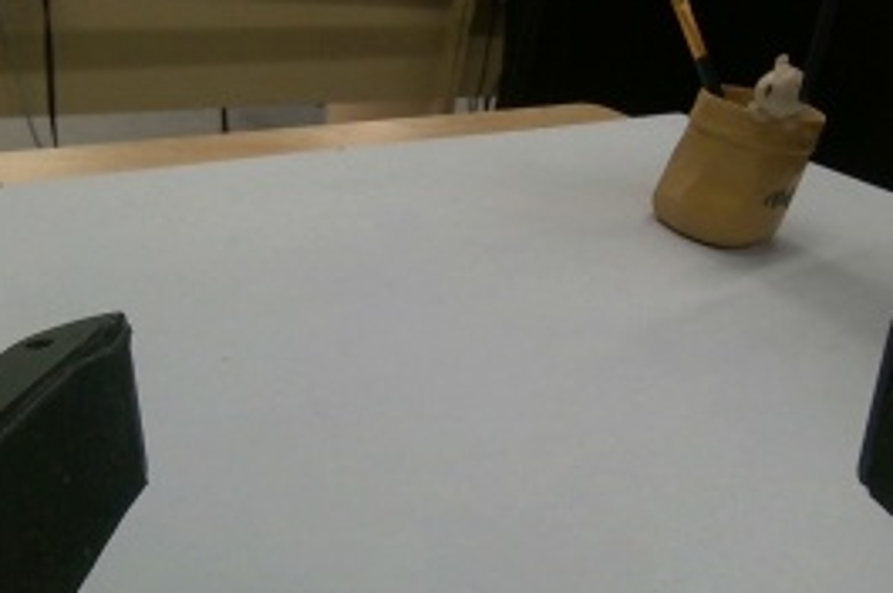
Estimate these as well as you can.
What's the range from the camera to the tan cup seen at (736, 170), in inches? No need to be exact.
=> 16 inches
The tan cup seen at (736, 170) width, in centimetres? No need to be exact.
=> 7 centimetres
